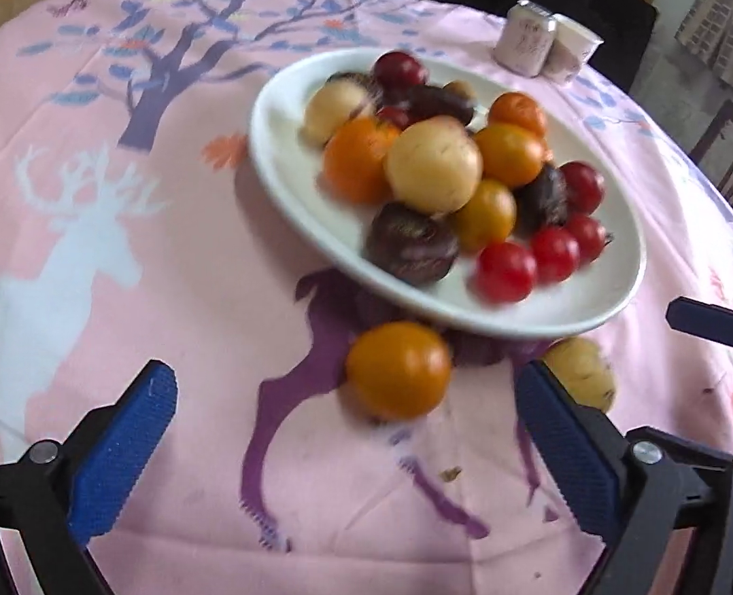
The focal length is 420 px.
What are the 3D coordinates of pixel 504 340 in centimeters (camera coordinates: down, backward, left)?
(2.2, -19.7, -6.8)

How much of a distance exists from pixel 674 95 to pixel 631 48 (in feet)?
0.852

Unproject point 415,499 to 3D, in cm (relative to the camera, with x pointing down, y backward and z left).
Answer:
(7.8, -14.6, -1.9)

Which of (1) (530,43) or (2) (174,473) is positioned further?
(1) (530,43)

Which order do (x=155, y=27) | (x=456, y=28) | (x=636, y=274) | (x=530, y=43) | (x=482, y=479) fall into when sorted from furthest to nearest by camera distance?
(x=456, y=28), (x=530, y=43), (x=155, y=27), (x=636, y=274), (x=482, y=479)

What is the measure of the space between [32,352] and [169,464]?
0.074m

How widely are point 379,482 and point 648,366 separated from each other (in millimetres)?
181

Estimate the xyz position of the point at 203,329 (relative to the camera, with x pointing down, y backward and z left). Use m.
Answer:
(0.014, -0.163, 0.067)

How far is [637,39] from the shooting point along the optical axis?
1.115m

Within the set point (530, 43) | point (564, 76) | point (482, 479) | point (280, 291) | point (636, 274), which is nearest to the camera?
point (482, 479)

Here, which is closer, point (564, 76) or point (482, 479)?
point (482, 479)

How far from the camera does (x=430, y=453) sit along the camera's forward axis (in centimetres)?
15.8

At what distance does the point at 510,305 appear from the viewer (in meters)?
0.202

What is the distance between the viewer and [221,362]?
0.518 ft

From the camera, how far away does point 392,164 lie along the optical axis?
17.7 centimetres

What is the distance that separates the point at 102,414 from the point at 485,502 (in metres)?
0.140

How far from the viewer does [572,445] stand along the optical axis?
0.275ft

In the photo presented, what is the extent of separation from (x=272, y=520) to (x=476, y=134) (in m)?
0.205

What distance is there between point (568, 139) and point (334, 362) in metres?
0.260

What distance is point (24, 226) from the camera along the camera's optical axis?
6.15 inches

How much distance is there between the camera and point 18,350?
0.127 metres

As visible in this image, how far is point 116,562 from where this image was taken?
0.101 m

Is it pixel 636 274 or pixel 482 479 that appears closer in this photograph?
pixel 482 479
